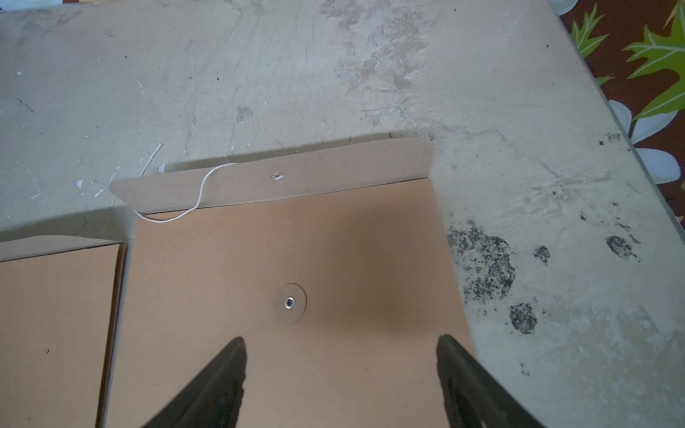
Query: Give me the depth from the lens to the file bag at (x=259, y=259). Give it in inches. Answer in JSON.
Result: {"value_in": 7.3}
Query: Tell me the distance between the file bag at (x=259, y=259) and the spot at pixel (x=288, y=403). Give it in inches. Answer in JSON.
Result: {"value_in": 3.6}
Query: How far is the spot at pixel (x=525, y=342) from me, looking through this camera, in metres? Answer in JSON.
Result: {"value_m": 0.164}
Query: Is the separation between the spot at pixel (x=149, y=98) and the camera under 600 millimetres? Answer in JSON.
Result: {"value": true}
